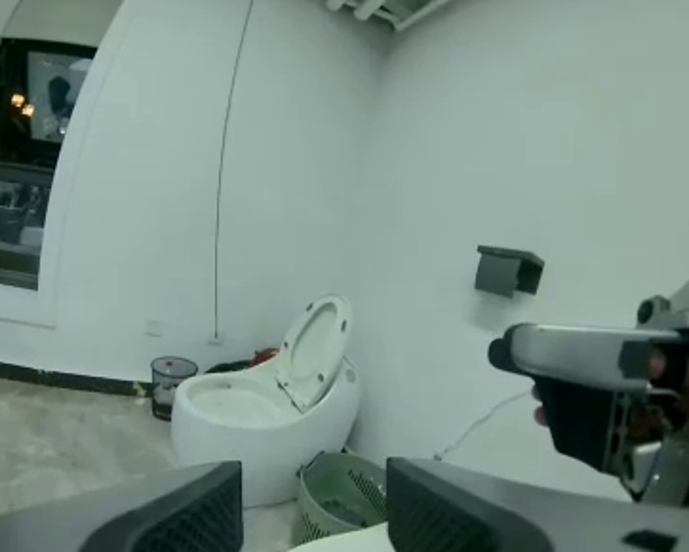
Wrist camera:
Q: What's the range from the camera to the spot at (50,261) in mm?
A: 975
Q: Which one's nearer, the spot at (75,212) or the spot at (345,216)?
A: spot at (75,212)
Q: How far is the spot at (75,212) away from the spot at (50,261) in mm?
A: 269
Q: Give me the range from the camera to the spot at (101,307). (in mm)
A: 1129
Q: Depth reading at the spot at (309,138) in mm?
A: 1572
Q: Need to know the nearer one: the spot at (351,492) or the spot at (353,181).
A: spot at (351,492)
